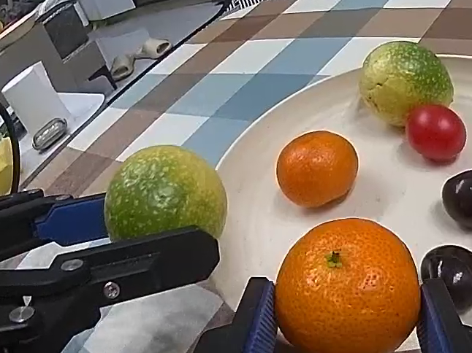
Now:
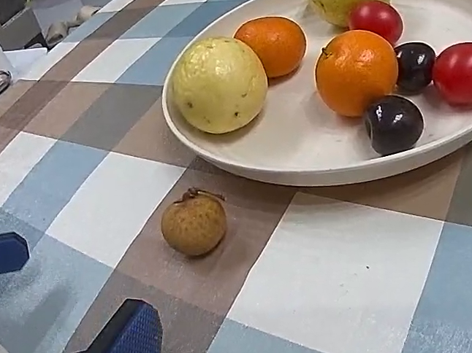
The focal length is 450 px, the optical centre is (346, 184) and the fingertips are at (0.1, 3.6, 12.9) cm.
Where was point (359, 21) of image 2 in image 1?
[416, 129]
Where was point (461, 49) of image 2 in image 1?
out of view
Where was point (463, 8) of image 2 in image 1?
out of view
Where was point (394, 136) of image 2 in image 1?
[454, 295]
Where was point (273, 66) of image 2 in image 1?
[318, 191]
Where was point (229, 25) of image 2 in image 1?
[274, 124]
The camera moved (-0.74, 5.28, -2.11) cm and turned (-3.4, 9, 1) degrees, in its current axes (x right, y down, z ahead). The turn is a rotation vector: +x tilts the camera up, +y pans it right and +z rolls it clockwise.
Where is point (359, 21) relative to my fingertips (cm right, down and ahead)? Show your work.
In image 1: (416, 129)
Lens distortion: too large to triangulate
Depth by eye ≈ 24.6 cm
Right of the camera ≈ 0.7 cm
Down from the camera ≈ -9.4 cm
Offset = (right, down, depth) - fingertips = (0.7, -9.4, 24.6) - (0.1, 3.6, 12.9) = (0.6, -13.0, 11.7) cm
Between the fingers? no
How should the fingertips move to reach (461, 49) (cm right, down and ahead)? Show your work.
In image 1: out of view, so can't triangulate
Depth by eye ≈ 19.7 cm
Right of the camera ≈ 5.3 cm
Down from the camera ≈ -6.3 cm
Offset = (right, down, depth) - fingertips = (5.3, -6.3, 19.7) - (0.1, 3.6, 12.9) = (5.2, -9.9, 6.8) cm
Between the fingers? no
